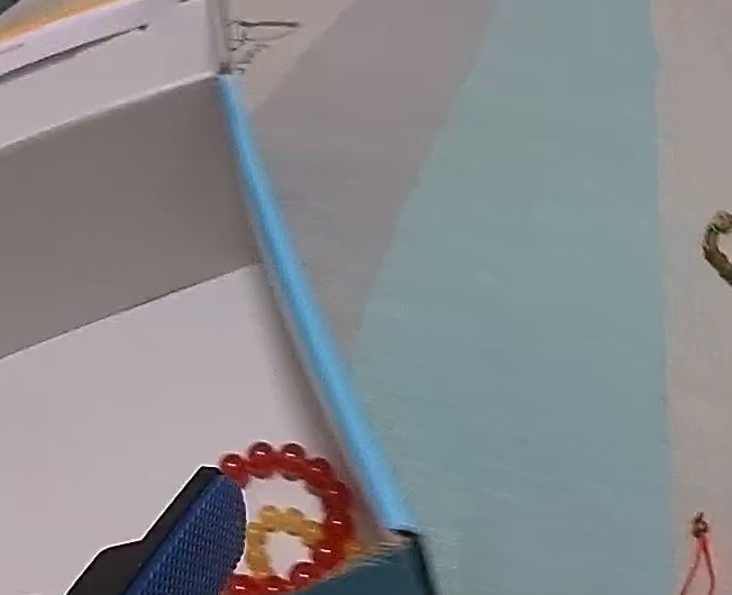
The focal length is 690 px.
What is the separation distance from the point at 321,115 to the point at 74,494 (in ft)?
1.037

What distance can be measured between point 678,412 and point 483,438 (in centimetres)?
9.0

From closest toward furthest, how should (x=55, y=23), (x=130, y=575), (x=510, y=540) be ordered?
(x=130, y=575) < (x=510, y=540) < (x=55, y=23)

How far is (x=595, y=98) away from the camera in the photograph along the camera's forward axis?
478mm

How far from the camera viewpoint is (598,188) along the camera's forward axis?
39.9 cm

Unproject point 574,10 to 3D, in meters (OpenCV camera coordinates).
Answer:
(0.188, -0.274, 0.594)

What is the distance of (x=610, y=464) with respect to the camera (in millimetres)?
276

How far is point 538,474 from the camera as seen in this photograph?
0.916ft

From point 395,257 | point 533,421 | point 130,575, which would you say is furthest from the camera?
point 395,257

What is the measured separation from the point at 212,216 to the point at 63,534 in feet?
0.573

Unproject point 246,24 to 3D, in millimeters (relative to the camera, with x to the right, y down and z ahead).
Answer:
(-129, -269, 650)

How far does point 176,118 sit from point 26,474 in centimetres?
18.9

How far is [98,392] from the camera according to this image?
0.340m

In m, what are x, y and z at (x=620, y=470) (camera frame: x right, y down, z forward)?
(0.106, 0.075, 0.273)

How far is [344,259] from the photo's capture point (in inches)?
14.97

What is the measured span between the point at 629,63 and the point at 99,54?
428 millimetres

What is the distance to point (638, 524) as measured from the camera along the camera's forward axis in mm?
255

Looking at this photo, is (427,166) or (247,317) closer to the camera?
(247,317)

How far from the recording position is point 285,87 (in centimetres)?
53.9

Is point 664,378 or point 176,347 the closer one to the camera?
point 664,378

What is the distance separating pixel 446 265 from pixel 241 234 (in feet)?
0.365

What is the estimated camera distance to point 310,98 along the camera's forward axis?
0.519 m
